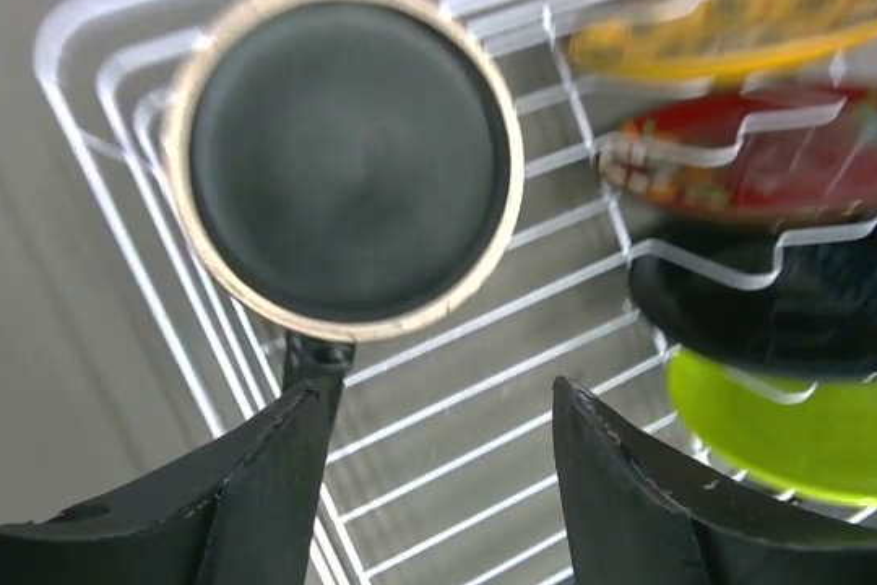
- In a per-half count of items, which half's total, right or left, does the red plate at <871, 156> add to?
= right
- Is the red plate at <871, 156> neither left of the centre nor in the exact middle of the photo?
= yes
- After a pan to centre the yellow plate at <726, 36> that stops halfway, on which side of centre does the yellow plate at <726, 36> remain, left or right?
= right
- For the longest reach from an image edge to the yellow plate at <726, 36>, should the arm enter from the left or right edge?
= left
